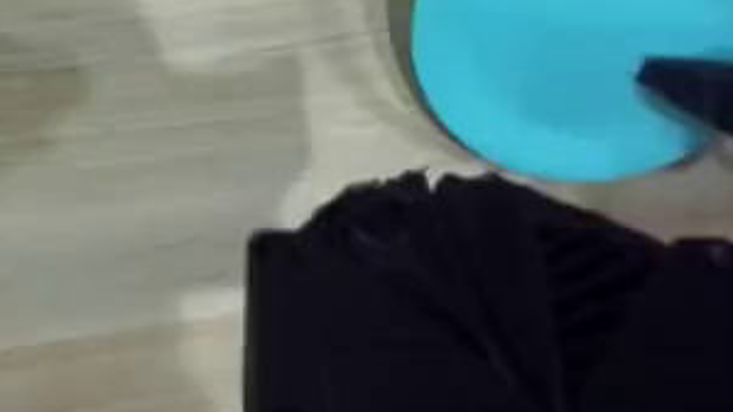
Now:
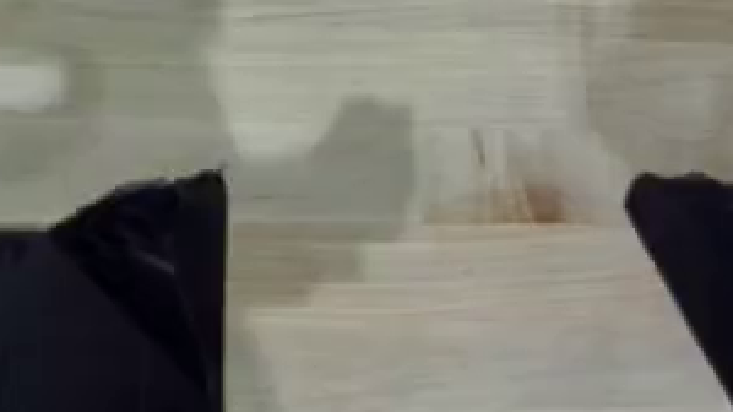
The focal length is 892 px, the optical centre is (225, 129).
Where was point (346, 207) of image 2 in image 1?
hidden
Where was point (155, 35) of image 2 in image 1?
[109, 93]
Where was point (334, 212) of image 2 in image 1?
hidden
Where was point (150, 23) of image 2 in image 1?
[102, 77]
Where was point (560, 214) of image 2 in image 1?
hidden
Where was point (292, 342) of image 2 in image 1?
out of view
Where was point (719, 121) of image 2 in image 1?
out of view
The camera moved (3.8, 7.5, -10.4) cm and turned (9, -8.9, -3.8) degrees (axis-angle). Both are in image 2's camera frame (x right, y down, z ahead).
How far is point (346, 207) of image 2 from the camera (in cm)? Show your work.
In image 1: hidden, so can't triangulate
Depth by eye ≈ 41.4 cm
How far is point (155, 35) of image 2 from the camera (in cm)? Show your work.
In image 1: (109, 93)
Lens distortion: small
With the camera's turn undone = (109, 93) rotated by (-9, 8.9, 3.8) degrees = (246, 231)
Disparity in y = 231 − 35 = 196 px
Pixels from centre = 231 − 129 = 102 px
Depth = (focal length × move down − pixels from centre × move ahead) ÷ disparity = (892 × 7.5 − 102 × (-10.4)) ÷ 196 = (6690 − (-1060.8)) ÷ 196 = 7750.8 ÷ 196 = 39.5 cm
